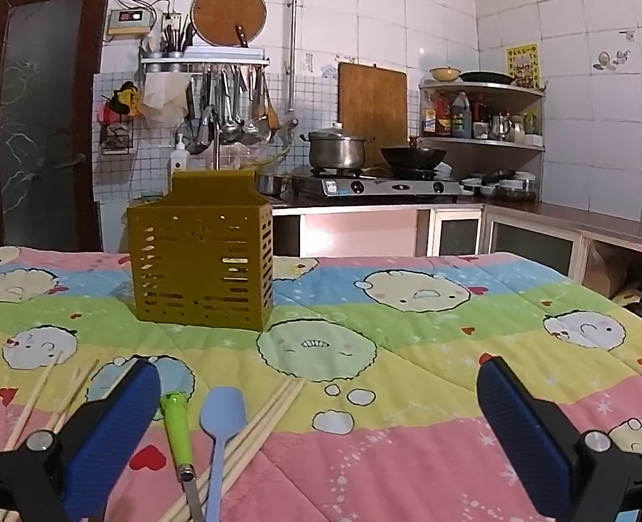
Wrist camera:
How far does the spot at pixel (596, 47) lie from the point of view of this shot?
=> around 140 centimeters
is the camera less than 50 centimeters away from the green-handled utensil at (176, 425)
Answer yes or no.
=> yes
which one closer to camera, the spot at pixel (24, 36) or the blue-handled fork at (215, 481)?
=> the blue-handled fork at (215, 481)
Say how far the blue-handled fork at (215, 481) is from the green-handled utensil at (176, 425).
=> around 6 centimeters
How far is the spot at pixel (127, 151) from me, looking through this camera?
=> around 138 centimeters
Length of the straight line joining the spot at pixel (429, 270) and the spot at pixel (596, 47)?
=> around 189 centimeters
